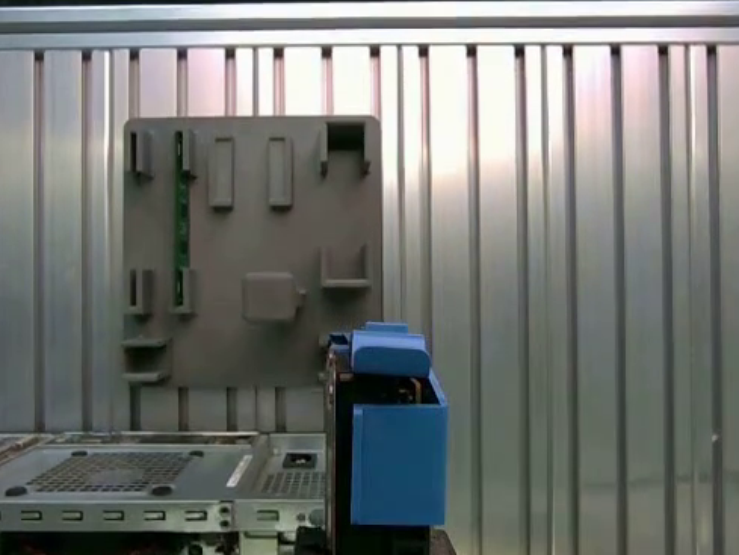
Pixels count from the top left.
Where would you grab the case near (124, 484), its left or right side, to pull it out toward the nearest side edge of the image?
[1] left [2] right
[1]
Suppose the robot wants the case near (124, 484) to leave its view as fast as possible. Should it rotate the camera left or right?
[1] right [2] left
[1]
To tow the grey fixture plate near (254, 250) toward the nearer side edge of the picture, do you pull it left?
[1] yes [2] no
[1]
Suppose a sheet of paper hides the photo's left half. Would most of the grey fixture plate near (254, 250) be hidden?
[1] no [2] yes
[2]
